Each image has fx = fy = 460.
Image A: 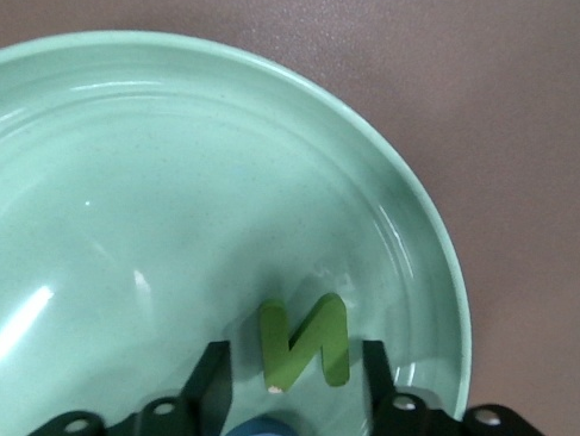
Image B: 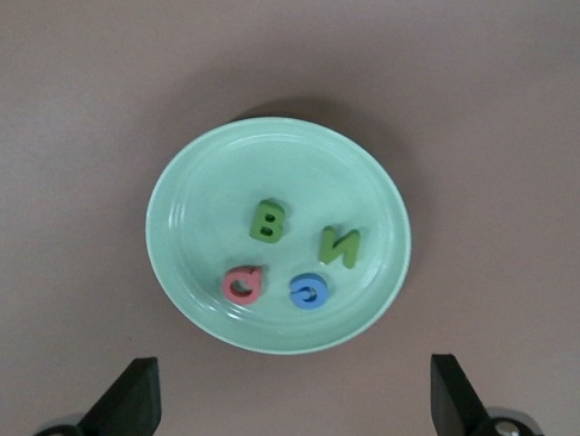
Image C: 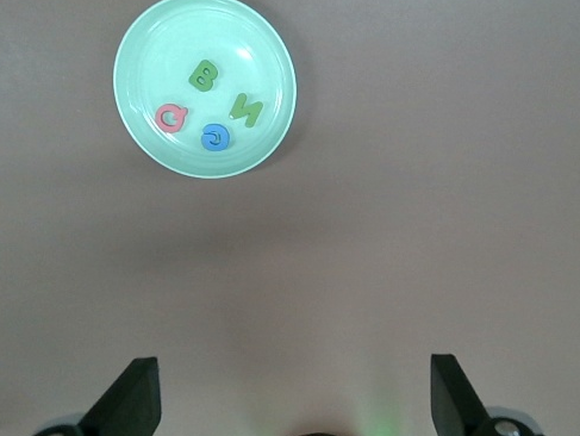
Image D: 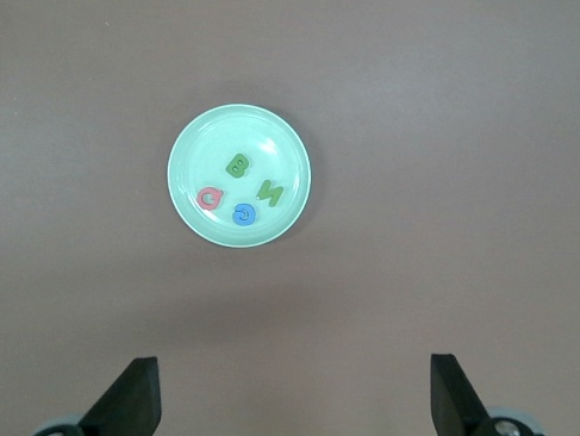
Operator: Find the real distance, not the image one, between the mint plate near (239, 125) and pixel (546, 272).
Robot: The distance is about 0.491 m.
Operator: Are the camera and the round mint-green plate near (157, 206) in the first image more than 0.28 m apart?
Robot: nope
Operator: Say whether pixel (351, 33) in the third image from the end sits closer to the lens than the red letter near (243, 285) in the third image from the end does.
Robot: yep
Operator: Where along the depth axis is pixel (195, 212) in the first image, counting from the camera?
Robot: 0.151 m, roughly.
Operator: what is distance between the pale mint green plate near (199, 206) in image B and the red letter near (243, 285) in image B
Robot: They're about 0.078 m apart.
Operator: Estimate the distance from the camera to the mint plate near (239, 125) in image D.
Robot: The depth is 0.652 m.
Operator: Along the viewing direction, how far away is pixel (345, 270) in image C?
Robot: It's 0.592 m away.
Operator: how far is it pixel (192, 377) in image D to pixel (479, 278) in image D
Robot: I get 0.452 m.
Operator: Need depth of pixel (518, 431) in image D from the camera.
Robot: 0.100 m from the camera.
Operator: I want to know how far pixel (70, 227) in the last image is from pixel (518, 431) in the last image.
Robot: Somewhere around 0.703 m.
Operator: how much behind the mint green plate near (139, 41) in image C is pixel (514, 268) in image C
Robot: My estimate is 0.076 m.
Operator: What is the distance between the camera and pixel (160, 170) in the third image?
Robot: It's roughly 0.562 m from the lens.
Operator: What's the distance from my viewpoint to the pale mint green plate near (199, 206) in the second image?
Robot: The depth is 0.366 m.
